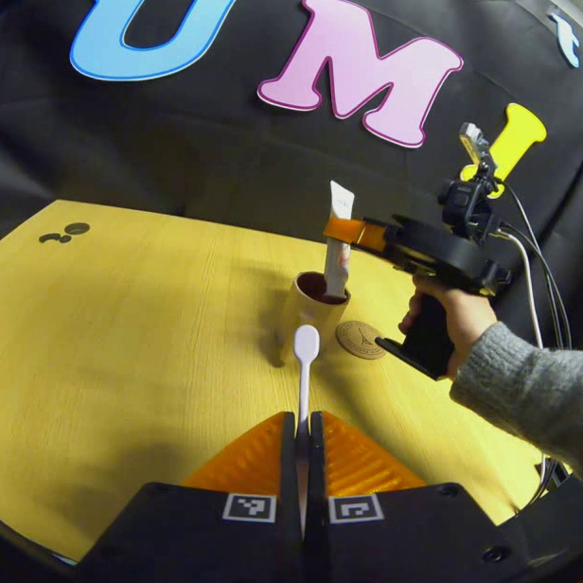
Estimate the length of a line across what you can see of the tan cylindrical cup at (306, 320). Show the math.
Actual size ≈ 7.0 cm
Edges: (281, 312), (335, 329)
Size in pixels = √((335 − 281)² + (329 − 312)²) = 57 px
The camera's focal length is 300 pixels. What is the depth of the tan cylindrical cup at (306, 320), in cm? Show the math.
Depth = focal length × actual size / size in pixels = 300 × 7.0 / 57 = 36.8 cm
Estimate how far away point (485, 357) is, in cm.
19.9
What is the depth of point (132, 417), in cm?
23.5
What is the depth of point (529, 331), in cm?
86.1
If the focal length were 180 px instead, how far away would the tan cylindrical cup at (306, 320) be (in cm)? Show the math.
Depth = focal length × actual size / size in pixels = 180 × 7.0 / 57 = 22.1 cm
